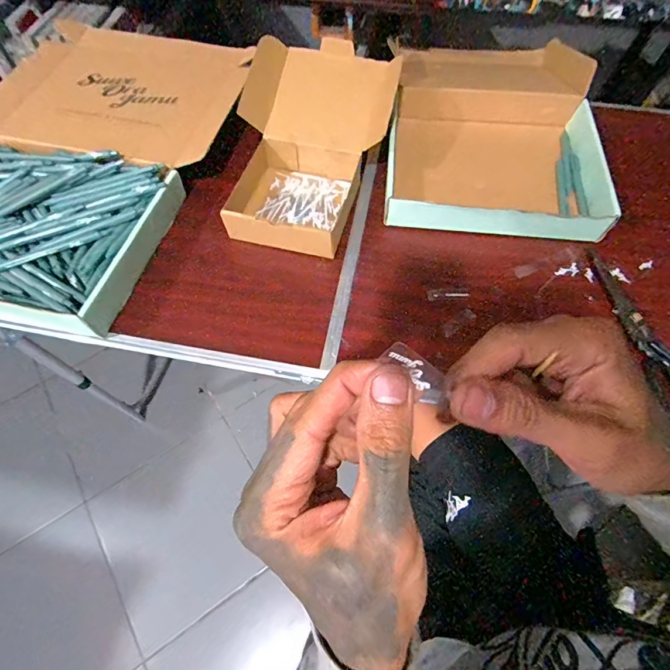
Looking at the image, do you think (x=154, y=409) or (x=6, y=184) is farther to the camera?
(x=154, y=409)

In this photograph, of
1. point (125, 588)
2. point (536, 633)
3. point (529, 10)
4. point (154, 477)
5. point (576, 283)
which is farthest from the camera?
point (154, 477)

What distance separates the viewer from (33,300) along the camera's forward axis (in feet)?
1.540

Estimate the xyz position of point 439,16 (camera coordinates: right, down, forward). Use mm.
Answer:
(202, -617, 766)

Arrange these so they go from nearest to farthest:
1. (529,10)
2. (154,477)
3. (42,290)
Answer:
(42,290), (529,10), (154,477)

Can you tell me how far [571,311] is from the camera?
0.522 meters

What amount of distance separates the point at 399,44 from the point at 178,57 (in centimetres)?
44.3

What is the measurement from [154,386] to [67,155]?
722 mm

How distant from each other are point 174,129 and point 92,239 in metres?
0.214

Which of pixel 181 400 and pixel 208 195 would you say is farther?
pixel 181 400

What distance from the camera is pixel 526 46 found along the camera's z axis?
2.649 ft

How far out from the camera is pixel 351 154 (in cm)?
57.2

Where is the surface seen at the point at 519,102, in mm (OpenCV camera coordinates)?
(302, -382, 650)

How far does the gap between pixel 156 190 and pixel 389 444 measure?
518 millimetres

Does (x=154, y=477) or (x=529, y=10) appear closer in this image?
(x=529, y=10)

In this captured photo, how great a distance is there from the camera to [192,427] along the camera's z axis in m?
1.131

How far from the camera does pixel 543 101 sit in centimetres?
64.7

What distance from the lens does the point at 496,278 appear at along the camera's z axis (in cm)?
53.6

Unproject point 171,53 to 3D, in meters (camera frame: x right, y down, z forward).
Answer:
(-0.271, -0.466, 0.655)

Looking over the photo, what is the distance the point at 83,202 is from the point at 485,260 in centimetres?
54.9

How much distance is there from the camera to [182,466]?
1.100 m

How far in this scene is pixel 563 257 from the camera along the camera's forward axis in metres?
0.541

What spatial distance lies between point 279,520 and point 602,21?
3.385ft
